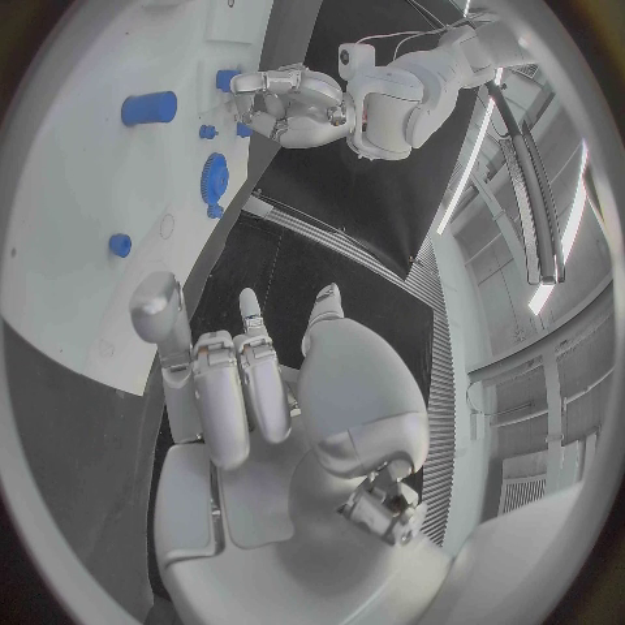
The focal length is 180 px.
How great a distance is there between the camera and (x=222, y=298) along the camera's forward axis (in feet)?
2.43

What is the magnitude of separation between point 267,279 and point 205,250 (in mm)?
558

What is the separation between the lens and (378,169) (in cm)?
84.2

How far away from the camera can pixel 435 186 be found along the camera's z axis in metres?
0.83

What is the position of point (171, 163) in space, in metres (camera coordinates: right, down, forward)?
(-0.136, -0.121, 0.122)

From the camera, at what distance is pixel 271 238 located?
0.88m

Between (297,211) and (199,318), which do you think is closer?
(199,318)

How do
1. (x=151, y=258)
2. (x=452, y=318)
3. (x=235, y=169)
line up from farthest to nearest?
(x=452, y=318)
(x=235, y=169)
(x=151, y=258)

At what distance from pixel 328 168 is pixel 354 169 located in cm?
15.0

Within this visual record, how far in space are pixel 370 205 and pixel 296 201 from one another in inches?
18.00

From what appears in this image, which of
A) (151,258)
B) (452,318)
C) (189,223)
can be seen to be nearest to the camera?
(151,258)

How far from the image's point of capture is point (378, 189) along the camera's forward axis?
0.91 metres

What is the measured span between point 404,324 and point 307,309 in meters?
0.62

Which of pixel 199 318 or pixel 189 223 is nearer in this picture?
pixel 189 223

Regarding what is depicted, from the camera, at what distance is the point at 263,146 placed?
1.278 ft

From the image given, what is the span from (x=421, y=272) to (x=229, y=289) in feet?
4.69

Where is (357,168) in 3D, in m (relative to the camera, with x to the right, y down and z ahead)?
(0.294, -0.659, 0.855)

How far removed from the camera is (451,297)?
1434mm

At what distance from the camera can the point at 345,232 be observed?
3.521ft

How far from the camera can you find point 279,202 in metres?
1.00

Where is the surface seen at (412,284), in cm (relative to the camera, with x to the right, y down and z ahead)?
(80.1, -16.8, 118.2)

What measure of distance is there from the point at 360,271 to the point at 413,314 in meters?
0.45

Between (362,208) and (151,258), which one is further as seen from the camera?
(362,208)
